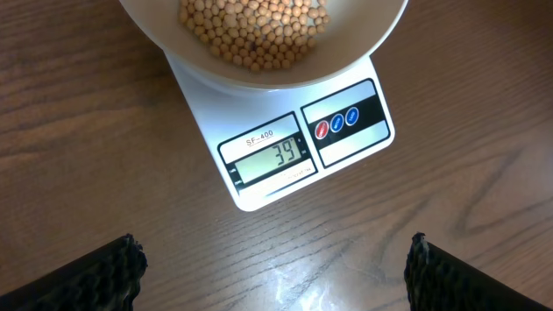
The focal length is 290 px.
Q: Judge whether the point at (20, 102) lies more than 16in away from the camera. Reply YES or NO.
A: NO.
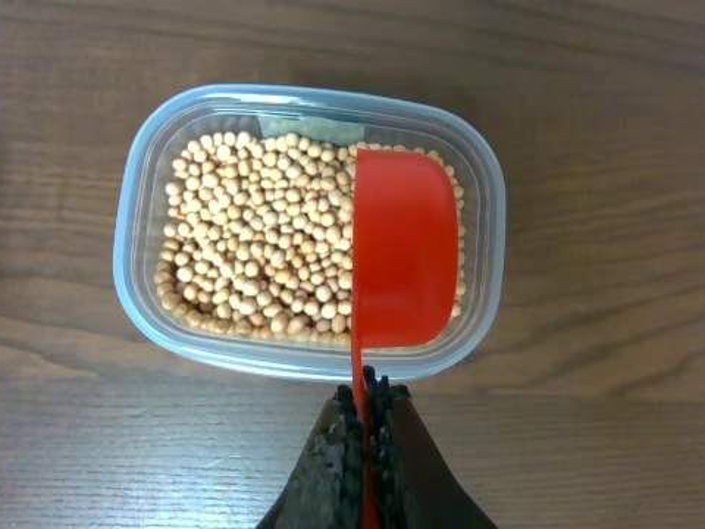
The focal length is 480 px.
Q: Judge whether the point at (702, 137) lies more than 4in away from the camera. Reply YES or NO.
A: YES.
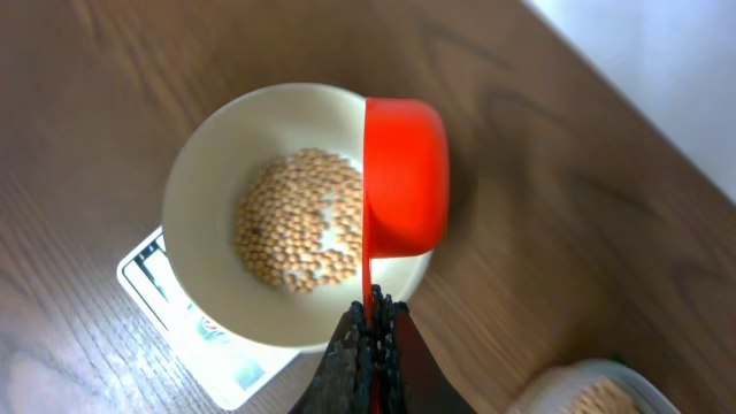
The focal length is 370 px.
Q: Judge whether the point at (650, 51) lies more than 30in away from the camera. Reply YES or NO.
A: NO.
